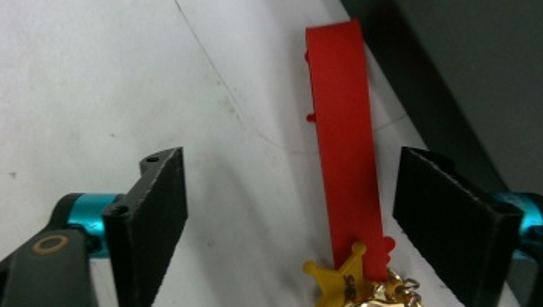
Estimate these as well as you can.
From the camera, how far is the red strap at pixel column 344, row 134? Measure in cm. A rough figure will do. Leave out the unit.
10
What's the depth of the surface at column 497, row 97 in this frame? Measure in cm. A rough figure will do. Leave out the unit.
12
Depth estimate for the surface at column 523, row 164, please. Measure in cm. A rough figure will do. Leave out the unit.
12
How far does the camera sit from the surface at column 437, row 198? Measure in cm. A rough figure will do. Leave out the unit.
8
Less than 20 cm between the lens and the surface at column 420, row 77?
yes
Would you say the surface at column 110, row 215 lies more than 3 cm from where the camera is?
yes
